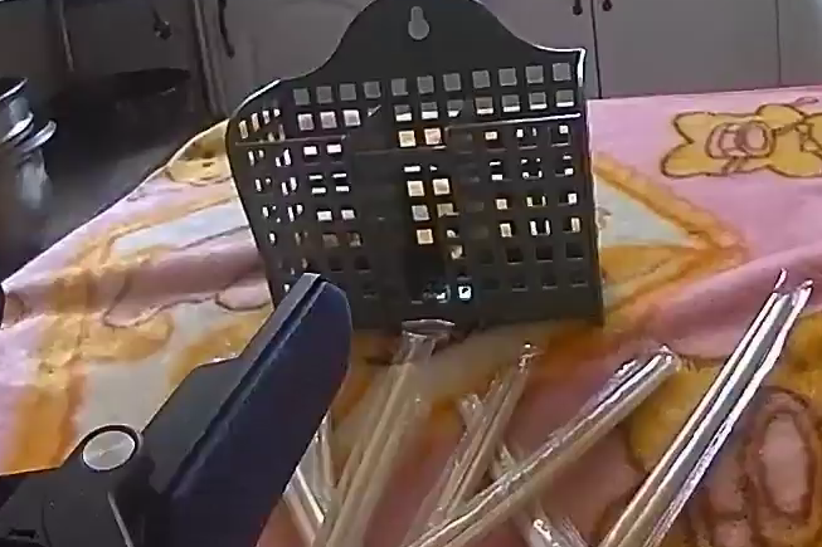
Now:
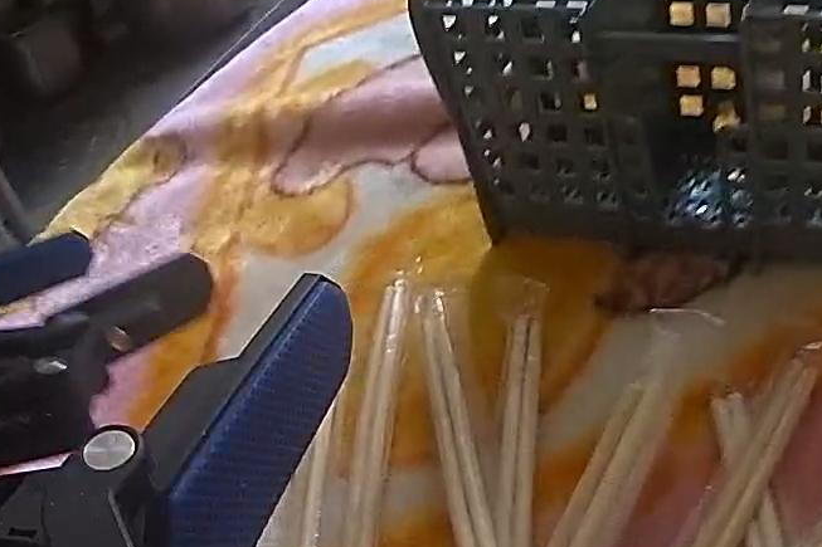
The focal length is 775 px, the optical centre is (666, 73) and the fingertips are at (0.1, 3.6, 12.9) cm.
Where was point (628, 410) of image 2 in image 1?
[397, 404]
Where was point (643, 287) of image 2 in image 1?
[401, 349]
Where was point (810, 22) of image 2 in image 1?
[493, 129]
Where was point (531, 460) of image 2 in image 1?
[329, 448]
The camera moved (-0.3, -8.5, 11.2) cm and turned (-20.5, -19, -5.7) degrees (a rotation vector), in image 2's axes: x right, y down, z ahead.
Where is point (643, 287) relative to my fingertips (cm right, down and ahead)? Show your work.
Same point in image 1: (401, 349)
Lens distortion: too large to triangulate
Depth by eye: about 27.4 cm
Right of the camera: about -0.8 cm
Down from the camera: about 7.8 cm
Offset = (right, down, depth) - fingertips = (-0.8, 7.8, 27.4) - (0.1, 3.6, 12.9) = (-0.9, 4.2, 14.5) cm
Between the fingers? no
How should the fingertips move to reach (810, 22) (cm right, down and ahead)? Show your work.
Same point in image 1: (493, 129)
Lens distortion: small
Corrected for the turn = (493, 129) rotated by (20.5, 19, 5.7) degrees = (763, -160)
Parallax in y = -160 - 22 = -182 px
Pixels from centre = -160 - 73 = -233 px
Depth = (focal length * move down - pixels from centre * move ahead) / parallax = (775 * (-8.5) - (-233) * 11.2) / (-182) = (-6587.5 - (-2609.6)) / (-182) = -3977.9 / (-182) = 21.9 cm
Right of the camera = (x - centre x) * depth / focal length = (810 - 666) * 21.9 / 775 = 4.1 cm
Down from the camera = (y - centre y) * depth / focal length = (22 - 73) * 21.9 / 775 = -1.4 cm
Offset = (right, down, depth) - fingertips = (4.1, -1.4, 21.9) - (0.1, 3.6, 12.9) = (4.0, -5.0, 9.0) cm
Between the fingers? no
